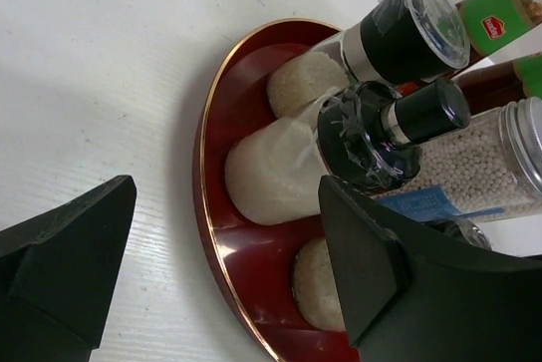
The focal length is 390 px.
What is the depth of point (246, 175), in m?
0.241
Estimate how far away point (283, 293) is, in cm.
26.2
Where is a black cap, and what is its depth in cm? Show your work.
Pixel: (436, 110)
Edge pixels: (400, 128), (464, 97)
Span in pixels = sqrt((464 - 400)^2 + (128 - 97)^2) = 71 px
True span ≈ 3.0 cm
Distance = focal length * true span / span in pixels = 390 * 3.0 / 71 = 16.5 cm
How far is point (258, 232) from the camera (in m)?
0.266
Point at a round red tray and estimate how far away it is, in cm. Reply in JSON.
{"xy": [250, 255], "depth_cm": 25.6}
